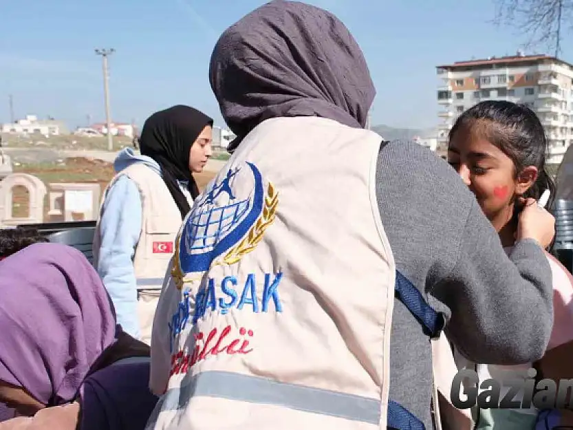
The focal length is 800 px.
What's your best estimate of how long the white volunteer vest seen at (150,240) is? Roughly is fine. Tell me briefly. close to 0.6 meters
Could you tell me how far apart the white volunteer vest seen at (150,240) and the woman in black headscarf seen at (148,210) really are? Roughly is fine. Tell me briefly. Best guess: 0.1 meters.
